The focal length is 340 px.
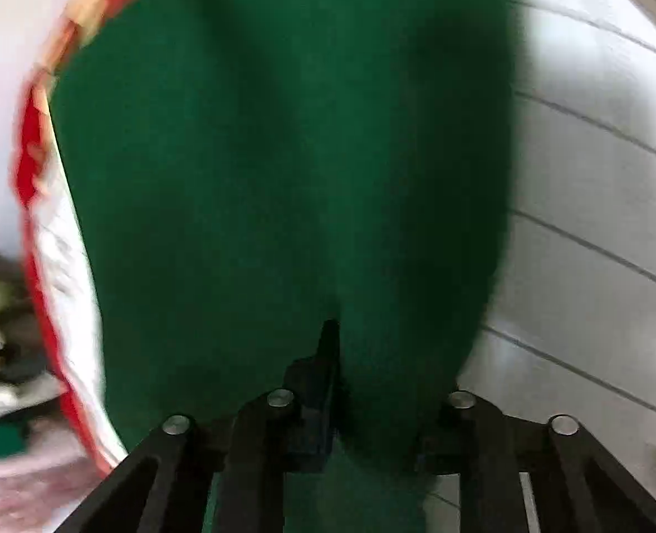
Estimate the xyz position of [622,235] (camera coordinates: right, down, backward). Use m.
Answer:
(0.090, -0.008, -0.076)

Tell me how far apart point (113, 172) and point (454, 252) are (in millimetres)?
178

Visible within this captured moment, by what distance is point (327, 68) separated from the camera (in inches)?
3.92

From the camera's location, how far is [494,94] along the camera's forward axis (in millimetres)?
85

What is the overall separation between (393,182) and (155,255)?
0.411ft

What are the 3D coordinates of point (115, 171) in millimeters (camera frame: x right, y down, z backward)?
(-121, -49, -160)

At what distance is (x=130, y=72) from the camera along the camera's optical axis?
0.146m

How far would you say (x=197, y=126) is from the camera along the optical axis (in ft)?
0.443

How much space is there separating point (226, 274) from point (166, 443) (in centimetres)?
8.7

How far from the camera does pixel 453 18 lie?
8.1 centimetres

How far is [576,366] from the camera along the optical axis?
0.093 meters

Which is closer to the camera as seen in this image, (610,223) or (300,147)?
(610,223)

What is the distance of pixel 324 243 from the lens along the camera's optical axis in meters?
0.112

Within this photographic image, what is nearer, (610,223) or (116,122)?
(610,223)

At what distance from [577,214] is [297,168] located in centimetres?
9.5

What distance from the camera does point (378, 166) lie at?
95 millimetres

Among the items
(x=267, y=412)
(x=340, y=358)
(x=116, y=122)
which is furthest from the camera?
(x=116, y=122)

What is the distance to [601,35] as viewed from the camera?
0.218ft

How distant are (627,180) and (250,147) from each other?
13.5cm

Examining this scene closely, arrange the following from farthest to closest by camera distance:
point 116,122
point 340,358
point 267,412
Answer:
point 116,122
point 340,358
point 267,412

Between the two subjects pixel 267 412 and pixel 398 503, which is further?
pixel 398 503

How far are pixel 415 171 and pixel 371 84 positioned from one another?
3.0 centimetres

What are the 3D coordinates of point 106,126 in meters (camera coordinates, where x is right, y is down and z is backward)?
(-0.134, -0.078, -0.159)
